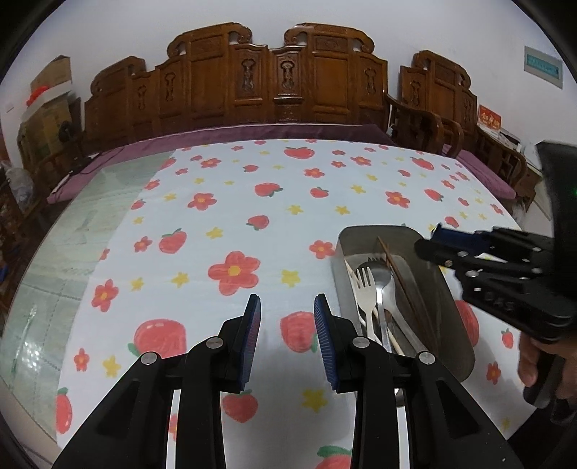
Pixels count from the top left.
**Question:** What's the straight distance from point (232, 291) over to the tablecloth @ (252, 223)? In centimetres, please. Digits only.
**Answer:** 12.4

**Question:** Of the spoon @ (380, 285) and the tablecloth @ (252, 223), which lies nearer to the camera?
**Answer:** spoon

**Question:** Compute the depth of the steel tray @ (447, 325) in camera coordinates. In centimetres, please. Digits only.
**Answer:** 19.3

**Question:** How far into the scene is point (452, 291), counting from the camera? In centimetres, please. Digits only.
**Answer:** 25.6

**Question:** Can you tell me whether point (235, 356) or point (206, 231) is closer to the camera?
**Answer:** point (235, 356)

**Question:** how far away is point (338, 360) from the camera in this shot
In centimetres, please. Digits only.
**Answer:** 7.3

